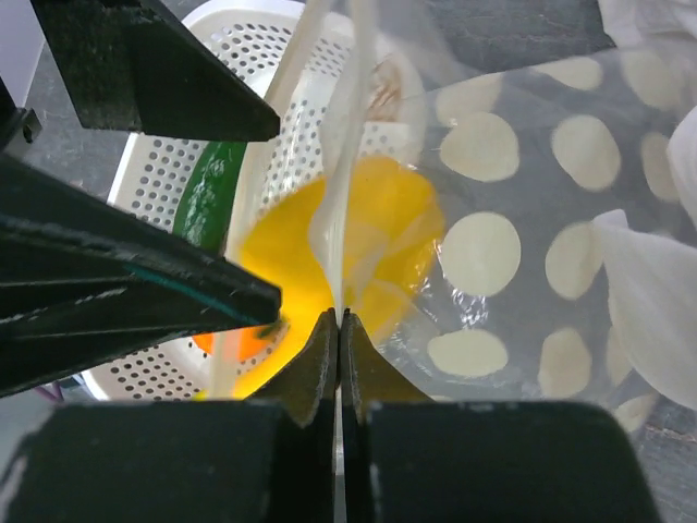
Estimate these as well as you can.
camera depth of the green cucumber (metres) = 0.380
